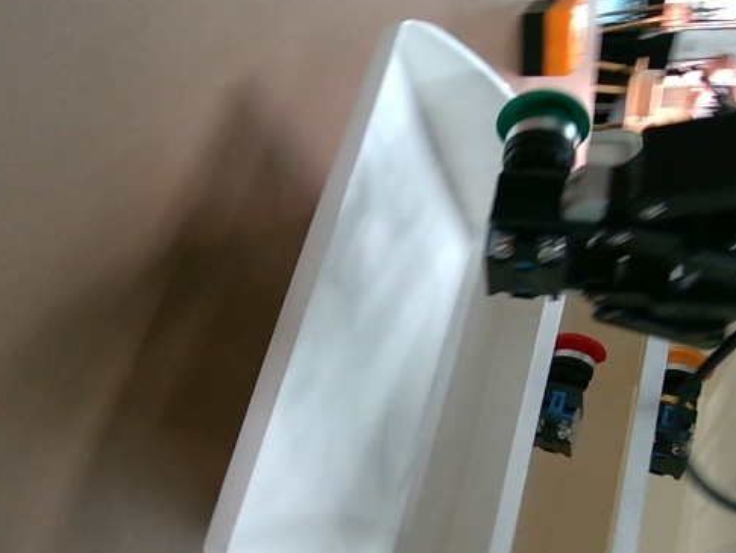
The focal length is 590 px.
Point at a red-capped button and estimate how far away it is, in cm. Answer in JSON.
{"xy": [569, 389], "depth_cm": 38.0}
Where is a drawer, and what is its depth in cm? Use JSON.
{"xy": [377, 371], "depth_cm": 34.2}
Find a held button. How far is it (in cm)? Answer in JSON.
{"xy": [539, 110], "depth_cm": 24.4}
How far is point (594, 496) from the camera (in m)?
0.37
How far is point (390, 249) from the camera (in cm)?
32.9
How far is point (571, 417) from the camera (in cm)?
37.2
